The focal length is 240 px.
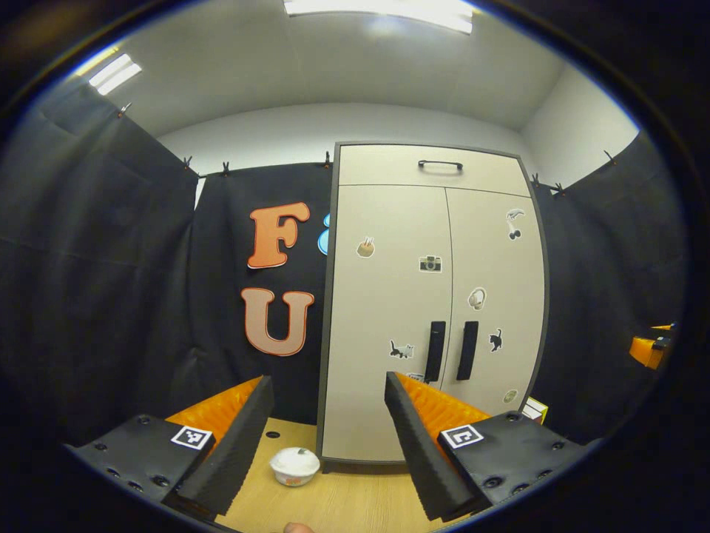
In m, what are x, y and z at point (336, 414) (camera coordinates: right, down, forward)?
(-0.030, 0.399, 0.458)

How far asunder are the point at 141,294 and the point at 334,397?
772 mm

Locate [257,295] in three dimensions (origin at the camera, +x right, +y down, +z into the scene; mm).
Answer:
(-419, 141, 955)

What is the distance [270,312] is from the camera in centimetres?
94.1

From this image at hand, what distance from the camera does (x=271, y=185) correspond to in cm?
105.9

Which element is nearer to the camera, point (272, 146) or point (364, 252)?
point (364, 252)

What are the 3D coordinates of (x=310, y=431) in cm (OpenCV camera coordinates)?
(-15.9, 79.4, 76.3)

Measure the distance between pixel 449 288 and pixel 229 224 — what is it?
102.6 centimetres

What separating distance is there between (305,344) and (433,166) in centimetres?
86.2

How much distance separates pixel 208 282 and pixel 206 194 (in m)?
0.550

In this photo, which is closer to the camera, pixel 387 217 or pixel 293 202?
pixel 387 217

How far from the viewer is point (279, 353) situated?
91.8 centimetres

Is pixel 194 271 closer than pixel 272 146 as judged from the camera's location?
Yes

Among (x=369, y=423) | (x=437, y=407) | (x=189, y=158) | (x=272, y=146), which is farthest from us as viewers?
(x=272, y=146)

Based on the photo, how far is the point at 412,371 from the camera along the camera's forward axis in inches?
17.93

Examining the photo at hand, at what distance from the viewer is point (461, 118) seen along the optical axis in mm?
1715

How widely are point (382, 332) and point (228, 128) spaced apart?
8.335 ft

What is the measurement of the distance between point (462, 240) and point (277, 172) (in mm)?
981

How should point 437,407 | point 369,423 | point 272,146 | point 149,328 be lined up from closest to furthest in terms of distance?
1. point 437,407
2. point 369,423
3. point 149,328
4. point 272,146

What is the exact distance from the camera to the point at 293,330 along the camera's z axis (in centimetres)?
92.2

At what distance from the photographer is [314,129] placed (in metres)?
1.720

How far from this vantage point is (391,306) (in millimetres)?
484

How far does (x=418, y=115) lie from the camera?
1727 millimetres
